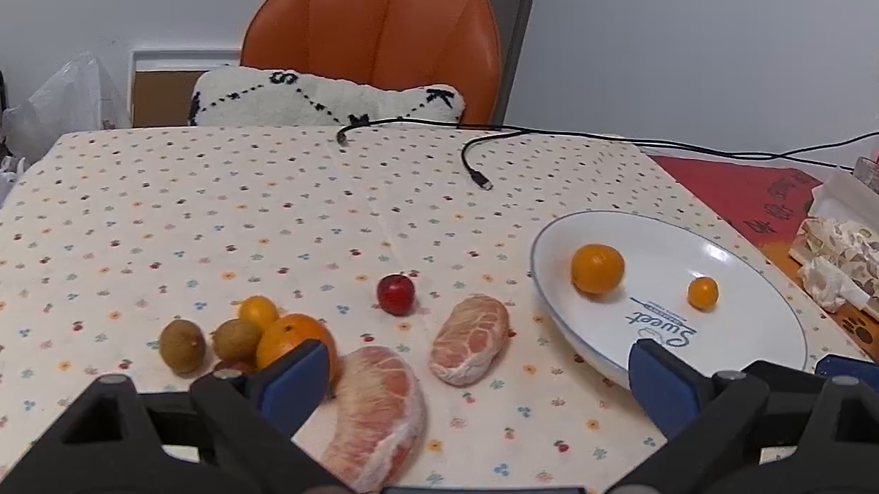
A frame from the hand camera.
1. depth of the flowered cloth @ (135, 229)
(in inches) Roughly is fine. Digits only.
13
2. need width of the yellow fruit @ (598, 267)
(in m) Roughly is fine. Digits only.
0.04
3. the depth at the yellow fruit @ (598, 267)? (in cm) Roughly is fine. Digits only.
36
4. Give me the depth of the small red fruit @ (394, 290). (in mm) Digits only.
316
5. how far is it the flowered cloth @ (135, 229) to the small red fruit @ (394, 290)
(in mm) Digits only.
206
